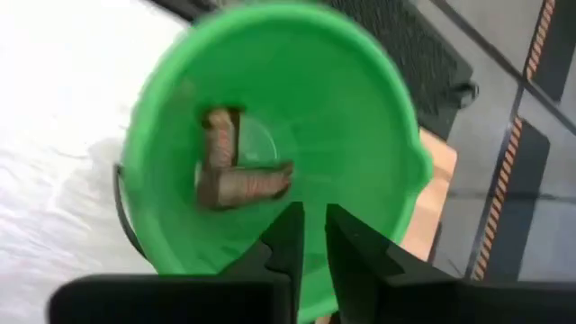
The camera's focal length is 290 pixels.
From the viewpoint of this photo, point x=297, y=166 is 0.255 meters away.
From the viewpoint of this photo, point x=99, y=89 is 0.225 meters away.
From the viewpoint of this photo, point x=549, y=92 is 1.968 meters away.
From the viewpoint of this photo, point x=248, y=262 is 0.063 meters away.
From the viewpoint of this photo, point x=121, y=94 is 0.232 meters away.
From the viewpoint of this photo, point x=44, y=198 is 0.214 meters away.
